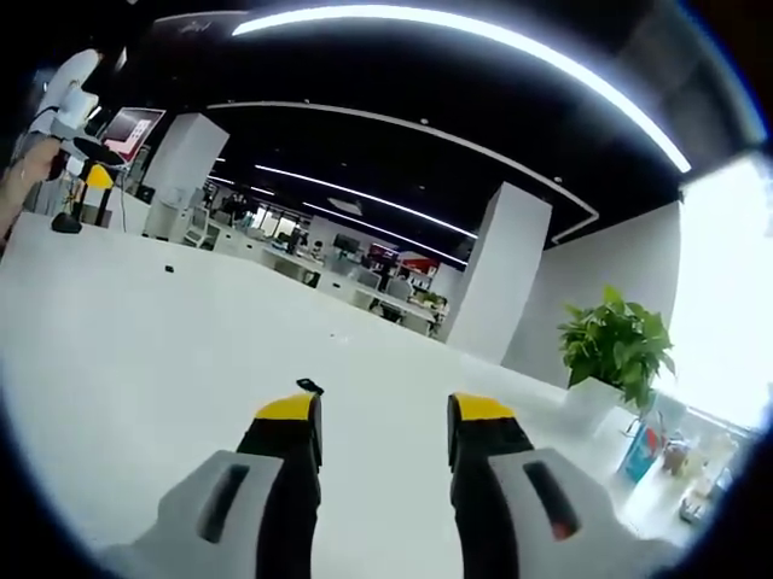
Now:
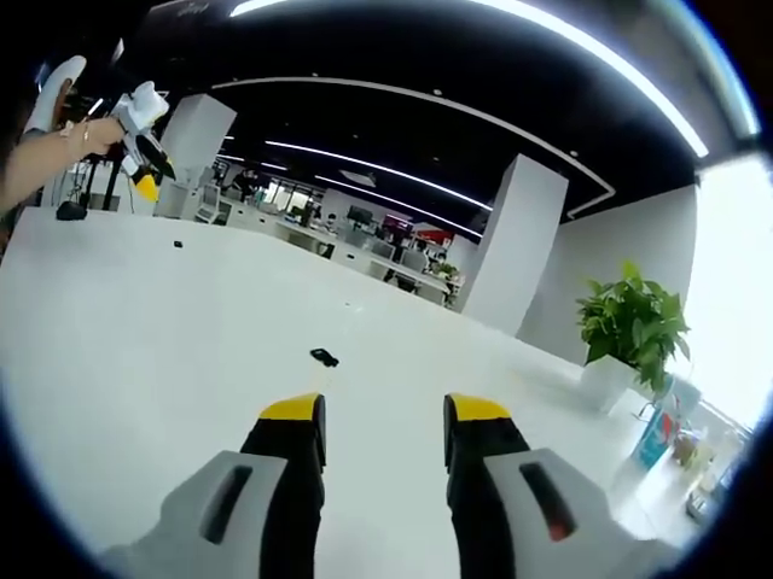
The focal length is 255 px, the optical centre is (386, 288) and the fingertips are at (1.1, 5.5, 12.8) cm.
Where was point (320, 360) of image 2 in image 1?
[306, 389]
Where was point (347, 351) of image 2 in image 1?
[334, 379]
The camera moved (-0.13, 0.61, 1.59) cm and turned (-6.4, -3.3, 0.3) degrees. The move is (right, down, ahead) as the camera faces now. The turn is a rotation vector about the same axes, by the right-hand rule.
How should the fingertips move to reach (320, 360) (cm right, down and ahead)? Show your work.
In image 1: (306, 389)
Lens distortion: small
With the camera's turn undone = (306, 389) rotated by (6.4, 3.3, -0.3) degrees = (325, 356)
Parallax in x = 325 - 320 = 5 px, too small to triangulate
Estimated depth ≈ 26.1 cm
Right of the camera ≈ -7.0 cm
Down from the camera ≈ 7.8 cm
From the fingertips = (right, down, depth) - fingertips = (-7.0, 7.8, 26.1) - (1.1, 5.5, 12.8) = (-8.1, 2.3, 13.3) cm
Would closing now pinch that exact spot? no
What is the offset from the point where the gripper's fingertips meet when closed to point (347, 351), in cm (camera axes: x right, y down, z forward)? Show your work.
In image 1: (334, 379)
Lens distortion: small
With the camera's turn undone = (334, 379) rotated by (6.4, 3.3, -0.3) degrees = (351, 347)
Parallax in x = 351 - 347 = 4 px, too small to triangulate
Estimated depth ≈ 31.0 cm
Right of the camera ≈ -4.9 cm
Down from the camera ≈ 7.9 cm
From the fingertips = (right, down, depth) - fingertips = (-4.9, 7.9, 31.0) - (1.1, 5.5, 12.8) = (-6.0, 2.4, 18.2) cm
Would closing now pinch that exact spot? no
